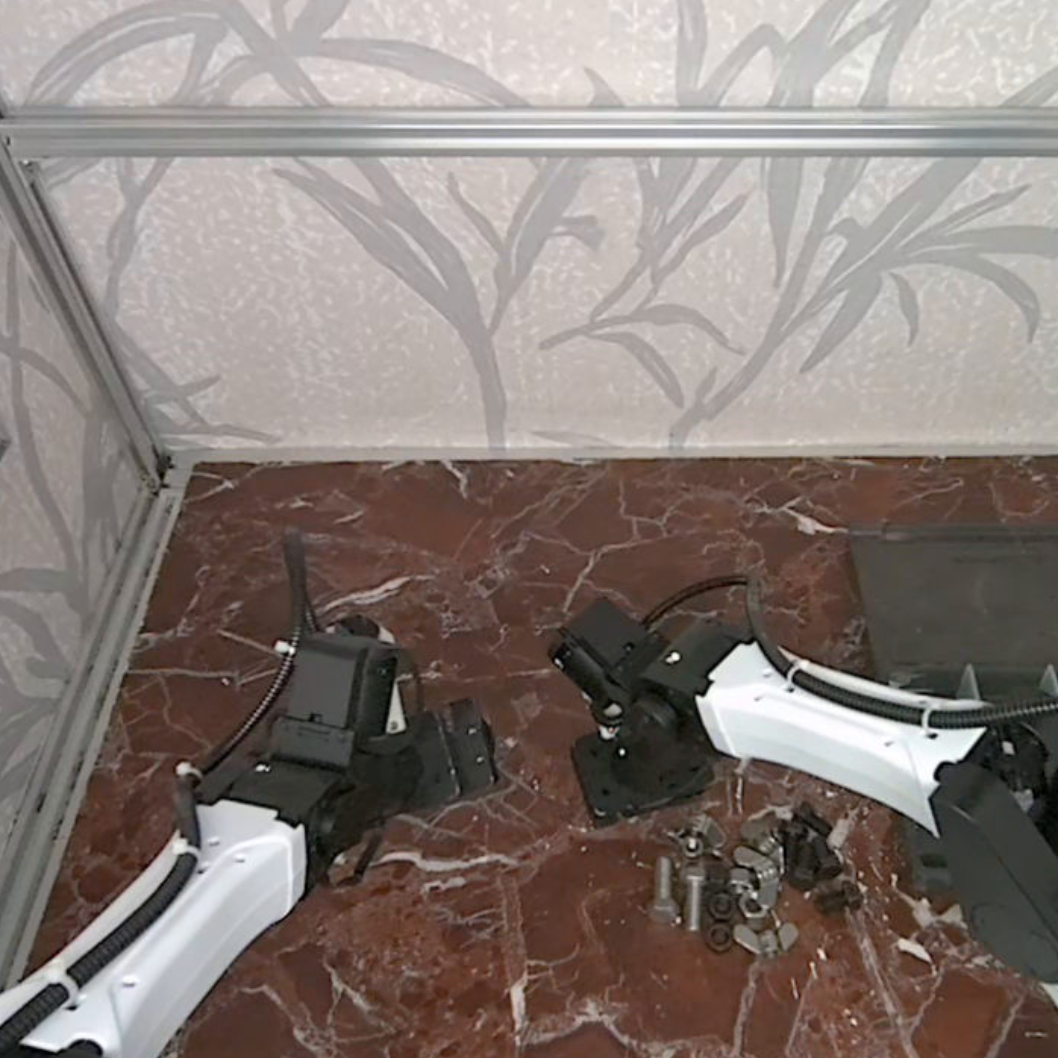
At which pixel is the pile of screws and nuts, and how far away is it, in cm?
(743, 887), 91.2 cm
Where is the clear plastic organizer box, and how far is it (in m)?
(987, 617), 1.104 m
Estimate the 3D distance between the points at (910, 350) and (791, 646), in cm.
35.1
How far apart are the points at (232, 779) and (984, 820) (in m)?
0.405
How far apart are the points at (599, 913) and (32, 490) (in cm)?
66.7
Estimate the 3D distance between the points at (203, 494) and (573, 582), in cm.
42.6
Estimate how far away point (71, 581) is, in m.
1.138
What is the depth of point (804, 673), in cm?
65.2
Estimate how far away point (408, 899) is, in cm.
91.9
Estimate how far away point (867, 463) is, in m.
1.240
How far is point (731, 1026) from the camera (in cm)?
85.3
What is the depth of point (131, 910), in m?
0.516
